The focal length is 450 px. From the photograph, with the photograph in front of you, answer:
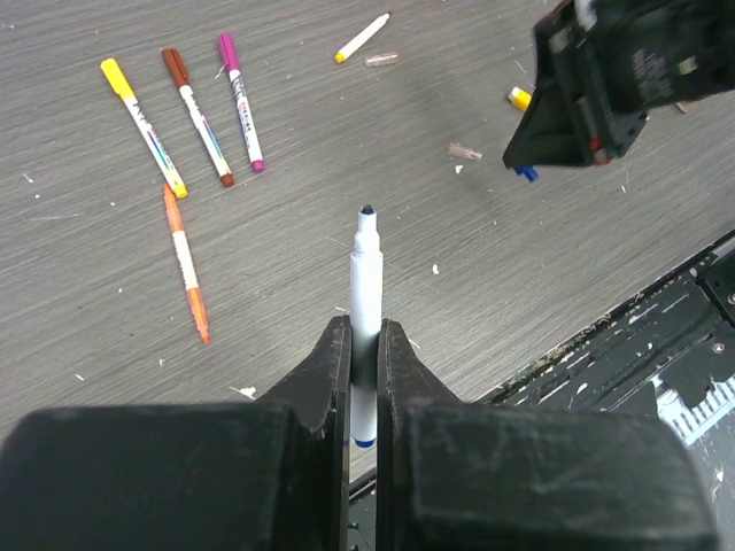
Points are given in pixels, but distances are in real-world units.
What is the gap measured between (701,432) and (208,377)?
443mm

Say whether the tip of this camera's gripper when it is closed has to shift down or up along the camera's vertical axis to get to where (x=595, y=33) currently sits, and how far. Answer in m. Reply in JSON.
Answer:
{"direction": "up", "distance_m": 0.156}

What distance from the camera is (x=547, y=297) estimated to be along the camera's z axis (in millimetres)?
419

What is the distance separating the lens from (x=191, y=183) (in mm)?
379

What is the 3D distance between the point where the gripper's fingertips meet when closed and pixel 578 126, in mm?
229

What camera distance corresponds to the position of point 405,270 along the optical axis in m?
0.398

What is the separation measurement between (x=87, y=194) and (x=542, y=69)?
13.90 inches

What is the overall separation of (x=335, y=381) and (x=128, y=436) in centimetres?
6.2

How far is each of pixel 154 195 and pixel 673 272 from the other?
50.5cm

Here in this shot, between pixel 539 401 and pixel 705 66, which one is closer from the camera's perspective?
pixel 705 66

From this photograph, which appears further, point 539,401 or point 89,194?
point 539,401

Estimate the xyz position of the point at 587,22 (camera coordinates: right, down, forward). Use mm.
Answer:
(124, -144, 251)

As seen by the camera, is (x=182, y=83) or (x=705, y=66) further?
(x=182, y=83)

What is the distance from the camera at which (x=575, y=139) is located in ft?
1.022

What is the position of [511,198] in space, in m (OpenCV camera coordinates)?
(0.141, -0.078, 0.439)

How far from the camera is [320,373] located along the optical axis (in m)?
0.096

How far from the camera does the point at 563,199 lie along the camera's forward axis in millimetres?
451

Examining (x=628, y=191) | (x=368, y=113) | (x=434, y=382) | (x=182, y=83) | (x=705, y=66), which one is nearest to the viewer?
(x=434, y=382)

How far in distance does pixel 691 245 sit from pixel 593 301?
14.4cm

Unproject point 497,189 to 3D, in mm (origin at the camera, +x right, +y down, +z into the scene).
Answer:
(127, -85, 438)

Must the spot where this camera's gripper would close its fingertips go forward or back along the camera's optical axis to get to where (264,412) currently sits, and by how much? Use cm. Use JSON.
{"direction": "back", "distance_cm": 11.6}

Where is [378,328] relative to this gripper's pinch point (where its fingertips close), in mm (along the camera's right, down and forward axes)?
(5, -2, -21)

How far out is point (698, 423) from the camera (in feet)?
1.360

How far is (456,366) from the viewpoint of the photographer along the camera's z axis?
15.17 inches

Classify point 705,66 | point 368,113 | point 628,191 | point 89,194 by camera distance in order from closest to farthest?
point 705,66, point 89,194, point 368,113, point 628,191

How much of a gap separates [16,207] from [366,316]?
0.359 metres

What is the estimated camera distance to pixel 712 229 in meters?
0.479
